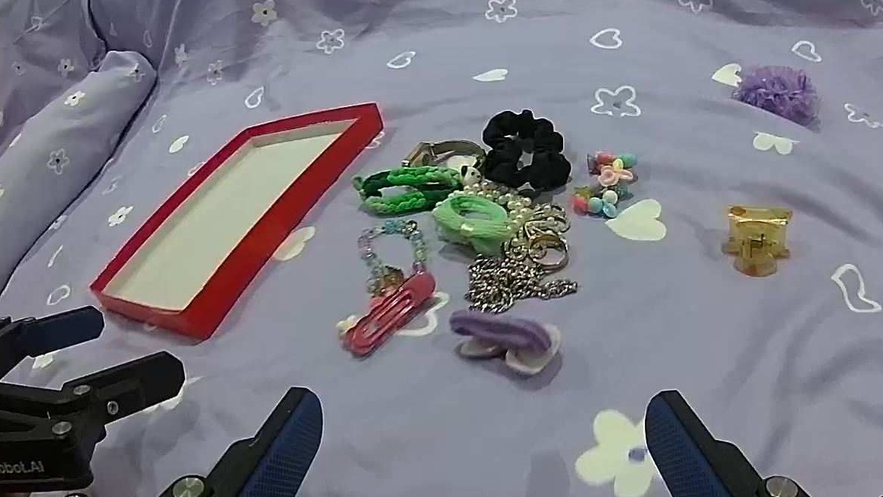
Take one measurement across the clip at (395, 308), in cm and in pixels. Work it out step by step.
Real size ≈ 6.0 cm
Edge pixels: (348, 347), (433, 278)
Apparent size = √((433 − 348)² + (347 − 278)²) = 109 px
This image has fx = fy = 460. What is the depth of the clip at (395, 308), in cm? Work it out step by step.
Depth = focal length × real size ÷ apparent size = 460 × 6.0 ÷ 109 = 25.3 cm
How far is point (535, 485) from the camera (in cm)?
15.6
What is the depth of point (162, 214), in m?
0.416
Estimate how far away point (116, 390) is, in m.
0.120
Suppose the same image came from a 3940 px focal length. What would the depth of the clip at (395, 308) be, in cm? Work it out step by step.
Depth = focal length × real size ÷ apparent size = 3940 × 6.0 ÷ 109 = 216.9 cm
